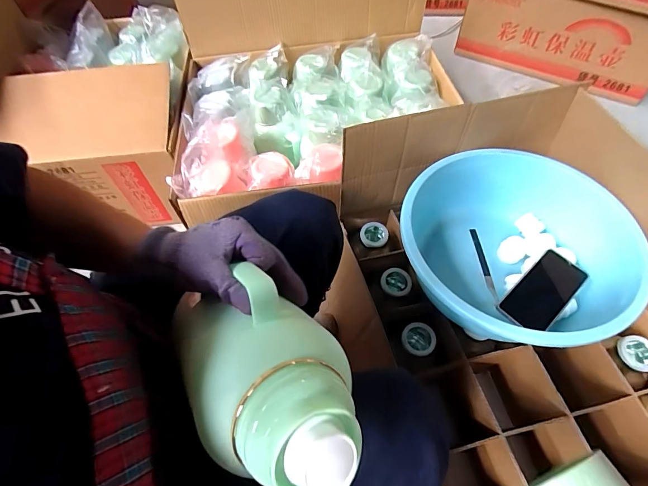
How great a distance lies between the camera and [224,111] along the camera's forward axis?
85.5cm

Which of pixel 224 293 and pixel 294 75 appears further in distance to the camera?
pixel 294 75

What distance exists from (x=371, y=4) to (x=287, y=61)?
0.360 m

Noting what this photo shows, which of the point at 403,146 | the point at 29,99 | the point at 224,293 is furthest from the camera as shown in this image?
the point at 29,99

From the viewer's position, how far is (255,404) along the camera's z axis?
23.3cm

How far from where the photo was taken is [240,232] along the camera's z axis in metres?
0.321

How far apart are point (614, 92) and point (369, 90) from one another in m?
0.944

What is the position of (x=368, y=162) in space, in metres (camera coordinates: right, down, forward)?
(0.082, -0.147, 0.644)

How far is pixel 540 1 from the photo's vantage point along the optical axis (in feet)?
3.747

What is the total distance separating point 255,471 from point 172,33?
116.4cm

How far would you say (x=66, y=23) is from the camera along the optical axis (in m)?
1.094

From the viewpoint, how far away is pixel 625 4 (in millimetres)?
1038

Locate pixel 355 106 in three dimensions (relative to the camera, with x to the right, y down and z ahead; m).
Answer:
(0.080, -0.352, 0.913)

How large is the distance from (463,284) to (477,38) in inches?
43.92

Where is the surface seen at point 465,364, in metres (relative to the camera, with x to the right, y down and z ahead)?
(0.235, 0.202, 0.591)

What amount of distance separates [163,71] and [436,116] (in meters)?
0.679

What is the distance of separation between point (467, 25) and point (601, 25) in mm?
411

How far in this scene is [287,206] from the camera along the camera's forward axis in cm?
44.9

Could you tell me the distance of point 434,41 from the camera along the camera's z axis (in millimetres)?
1446

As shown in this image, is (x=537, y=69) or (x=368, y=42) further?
(x=537, y=69)

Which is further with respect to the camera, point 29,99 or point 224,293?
point 29,99

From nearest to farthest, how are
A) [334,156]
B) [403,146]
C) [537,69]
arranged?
[403,146] → [334,156] → [537,69]

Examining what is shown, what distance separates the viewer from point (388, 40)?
99.9 cm
